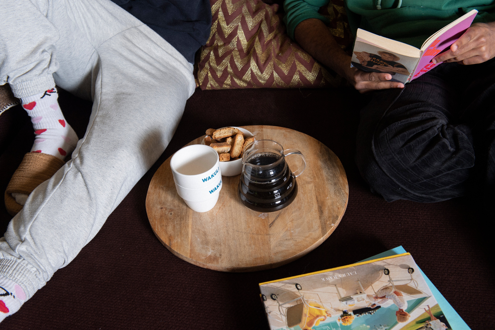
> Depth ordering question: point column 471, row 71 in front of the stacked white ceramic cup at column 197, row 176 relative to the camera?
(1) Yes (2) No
2
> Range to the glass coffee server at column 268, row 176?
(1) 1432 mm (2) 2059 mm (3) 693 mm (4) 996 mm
3
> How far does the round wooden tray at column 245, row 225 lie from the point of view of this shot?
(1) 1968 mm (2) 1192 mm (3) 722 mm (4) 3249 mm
3
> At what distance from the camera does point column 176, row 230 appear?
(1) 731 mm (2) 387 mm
1
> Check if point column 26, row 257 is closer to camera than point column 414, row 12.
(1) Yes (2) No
1
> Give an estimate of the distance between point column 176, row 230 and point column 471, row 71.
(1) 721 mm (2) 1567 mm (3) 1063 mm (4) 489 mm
1
